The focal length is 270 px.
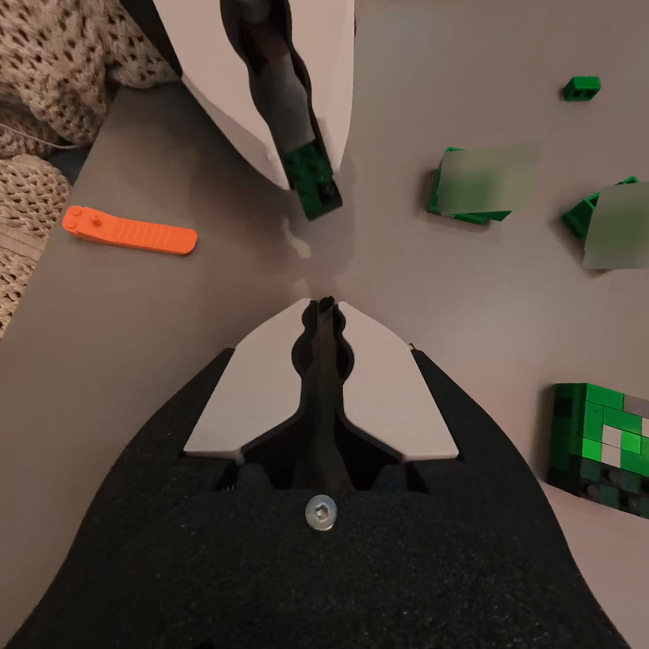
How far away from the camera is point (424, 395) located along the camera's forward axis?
3.06 inches

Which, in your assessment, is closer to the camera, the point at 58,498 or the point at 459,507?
the point at 459,507

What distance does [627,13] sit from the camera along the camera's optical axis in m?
0.195

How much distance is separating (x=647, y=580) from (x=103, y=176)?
35.0 centimetres

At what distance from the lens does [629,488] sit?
4.43 inches

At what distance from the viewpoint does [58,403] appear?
0.139 metres

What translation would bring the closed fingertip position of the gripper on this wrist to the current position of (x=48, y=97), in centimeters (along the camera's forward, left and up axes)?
(3.1, 17.7, 13.6)

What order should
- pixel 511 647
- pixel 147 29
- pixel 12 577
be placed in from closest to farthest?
pixel 511 647 → pixel 147 29 → pixel 12 577

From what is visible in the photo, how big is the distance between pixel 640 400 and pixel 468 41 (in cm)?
24.7

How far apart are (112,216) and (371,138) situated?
163 millimetres

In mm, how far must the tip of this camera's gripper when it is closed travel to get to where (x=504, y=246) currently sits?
110

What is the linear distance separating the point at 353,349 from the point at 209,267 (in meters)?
0.106

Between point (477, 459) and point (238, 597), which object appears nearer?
point (238, 597)

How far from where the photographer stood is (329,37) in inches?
3.87

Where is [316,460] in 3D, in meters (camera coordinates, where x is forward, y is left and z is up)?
(0.132, 0.004, -0.066)

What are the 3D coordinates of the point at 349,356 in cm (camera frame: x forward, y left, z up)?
(9.3, -0.9, -1.1)

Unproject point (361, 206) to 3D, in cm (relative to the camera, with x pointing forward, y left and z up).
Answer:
(16.4, -2.2, 7.1)

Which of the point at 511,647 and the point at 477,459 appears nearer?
the point at 511,647

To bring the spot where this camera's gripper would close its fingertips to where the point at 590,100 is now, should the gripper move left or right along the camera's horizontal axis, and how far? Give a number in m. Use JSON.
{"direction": "right", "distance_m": 0.174}

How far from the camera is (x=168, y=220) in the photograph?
0.534 feet

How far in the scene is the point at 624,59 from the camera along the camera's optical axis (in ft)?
0.610

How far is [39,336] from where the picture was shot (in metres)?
0.147

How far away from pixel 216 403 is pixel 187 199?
14.4cm

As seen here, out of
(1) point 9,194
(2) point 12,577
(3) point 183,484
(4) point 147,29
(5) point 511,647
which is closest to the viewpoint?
(5) point 511,647

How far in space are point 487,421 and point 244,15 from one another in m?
0.198

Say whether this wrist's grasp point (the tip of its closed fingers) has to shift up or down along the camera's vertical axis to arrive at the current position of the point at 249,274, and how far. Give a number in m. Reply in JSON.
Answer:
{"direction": "up", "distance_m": 0.018}

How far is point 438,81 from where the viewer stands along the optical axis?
184 mm
